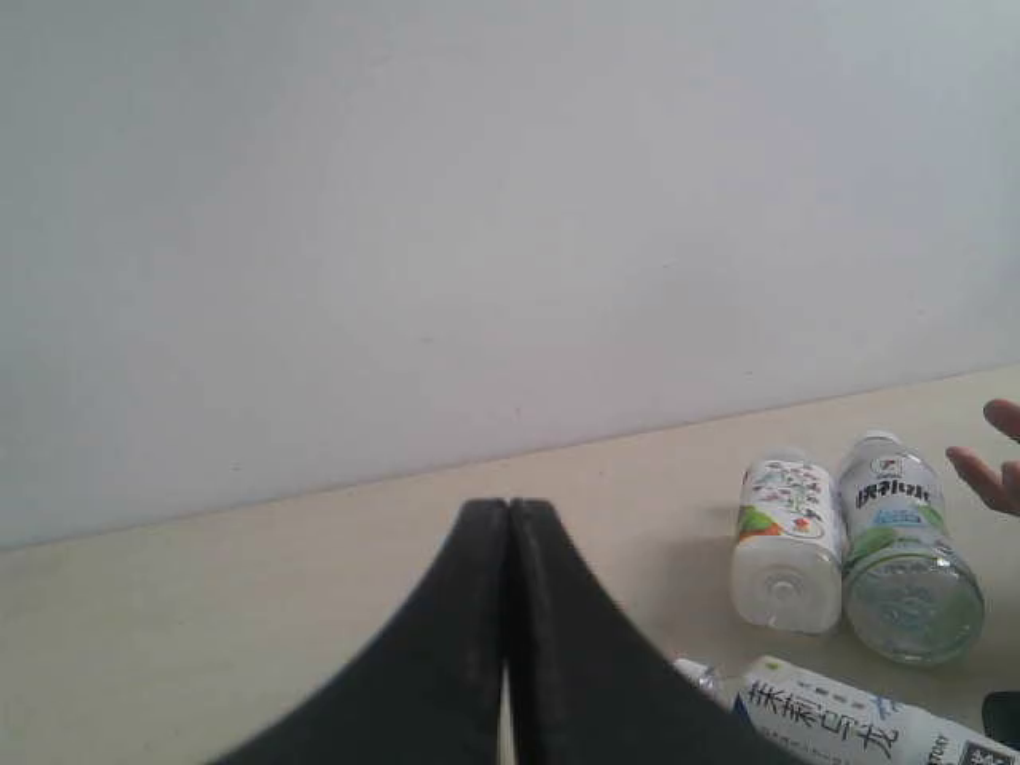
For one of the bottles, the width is 5.9 cm.
